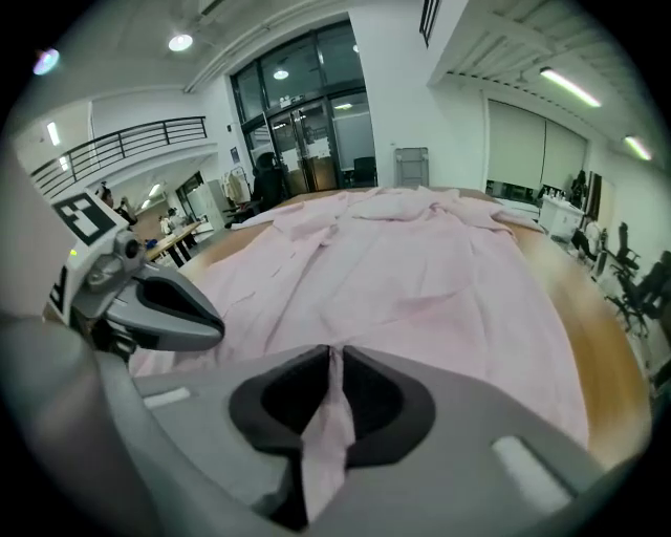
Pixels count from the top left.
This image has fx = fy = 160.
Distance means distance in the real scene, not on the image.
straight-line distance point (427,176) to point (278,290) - 362.7 centimeters
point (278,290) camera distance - 20.5 centimeters
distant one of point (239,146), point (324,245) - point (239,146)
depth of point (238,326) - 16.4 centimeters
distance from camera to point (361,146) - 306.8 centimeters
